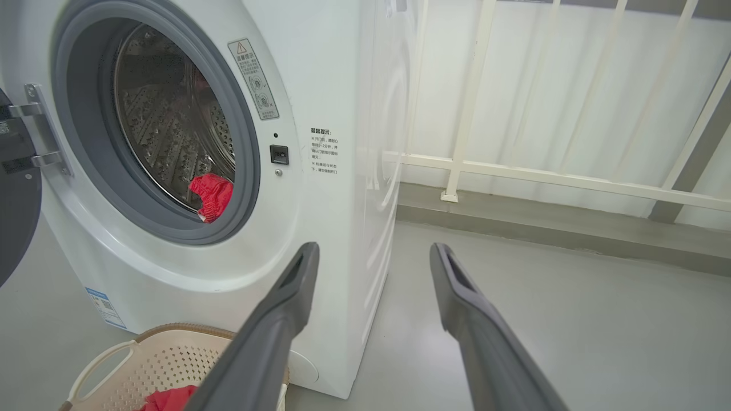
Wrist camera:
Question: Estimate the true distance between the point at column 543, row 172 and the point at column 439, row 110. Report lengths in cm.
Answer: Somewhere around 46.1 cm.

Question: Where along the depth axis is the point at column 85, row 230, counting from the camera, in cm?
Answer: Around 45.6 cm.

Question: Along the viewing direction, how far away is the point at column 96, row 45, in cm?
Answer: It's 35.0 cm away.

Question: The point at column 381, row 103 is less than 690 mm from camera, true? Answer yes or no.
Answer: yes

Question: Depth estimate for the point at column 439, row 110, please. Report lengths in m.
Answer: It's about 1.054 m away.

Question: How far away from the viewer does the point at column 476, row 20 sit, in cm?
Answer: Its depth is about 90.3 cm.

